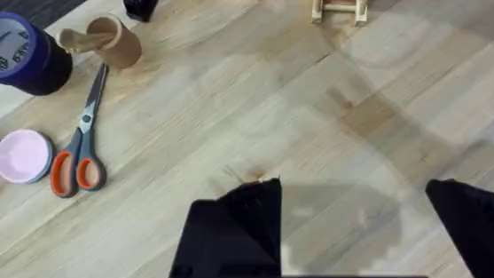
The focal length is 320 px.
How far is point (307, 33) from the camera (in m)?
0.51
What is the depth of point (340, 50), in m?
0.50
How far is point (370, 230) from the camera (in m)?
0.45
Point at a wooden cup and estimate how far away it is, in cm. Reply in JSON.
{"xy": [111, 40], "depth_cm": 46.0}
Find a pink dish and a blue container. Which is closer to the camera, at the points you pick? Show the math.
Pink dish: at (26, 156), depth ≈ 48.2 cm
Blue container: at (27, 53), depth ≈ 43.7 cm
Compare the depths: 43.7 < 48.2
Closer: blue container
